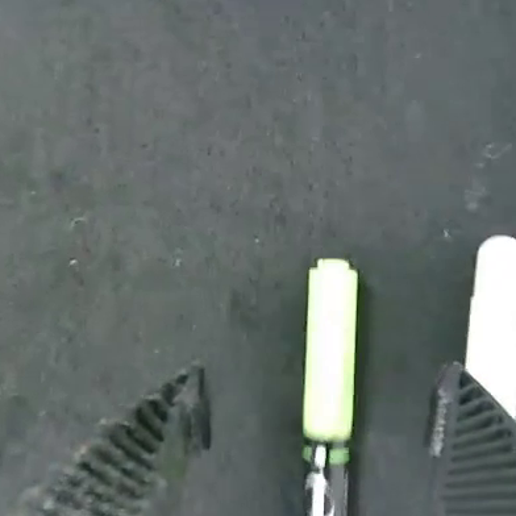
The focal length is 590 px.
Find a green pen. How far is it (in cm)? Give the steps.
Location: (333, 281)
Edges: (306, 442), (348, 443)
Span in the image = √((348 - 306)² + (443 - 442)²) = 42 px
Actual span ≈ 1.0 cm
Depth = focal length × actual span / span in the image = 590 × 1.0 / 42 = 14.0 cm
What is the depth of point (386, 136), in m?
0.15
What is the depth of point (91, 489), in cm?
9.3
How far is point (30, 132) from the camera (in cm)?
14.7
